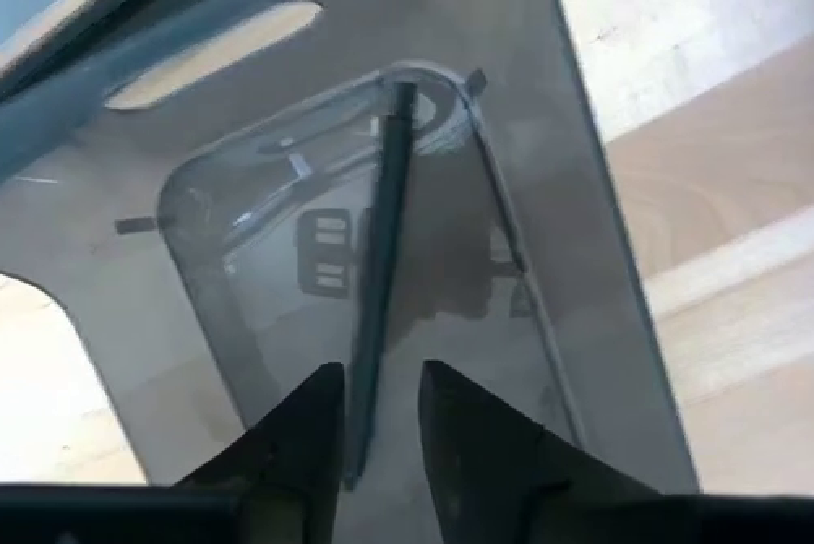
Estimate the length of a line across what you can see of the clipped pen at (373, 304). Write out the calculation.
Actual span ≈ 15.1 cm
Opposite edges: (348, 487), (404, 84)
Apparent span = √((404 - 348)² + (487 - 84)²) = 407 px
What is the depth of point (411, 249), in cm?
18.5
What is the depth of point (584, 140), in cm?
17.0
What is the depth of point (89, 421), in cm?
22.5
